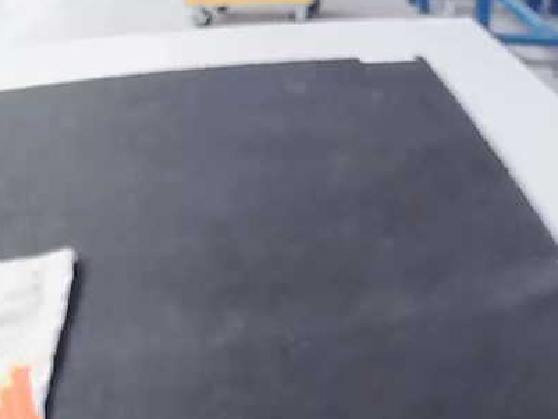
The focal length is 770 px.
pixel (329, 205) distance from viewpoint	576 mm
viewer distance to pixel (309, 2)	4086 mm
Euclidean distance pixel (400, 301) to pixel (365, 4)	4317 mm
